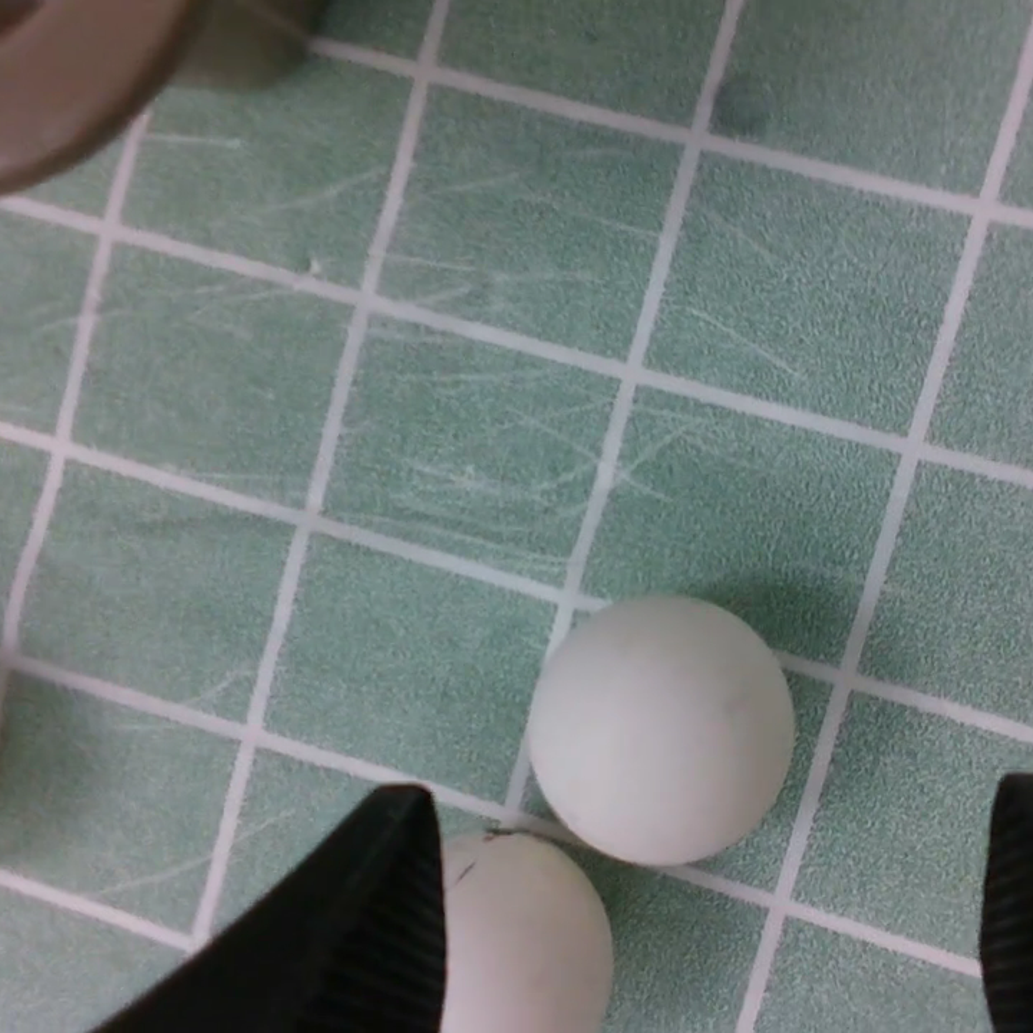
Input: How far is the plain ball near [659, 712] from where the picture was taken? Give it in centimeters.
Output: Looks like 18.4 cm.
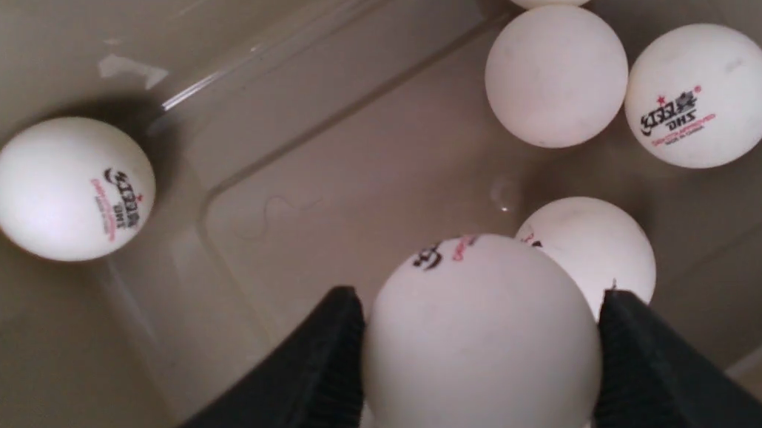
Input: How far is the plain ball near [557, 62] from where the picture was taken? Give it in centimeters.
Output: Looks like 17.3 cm.
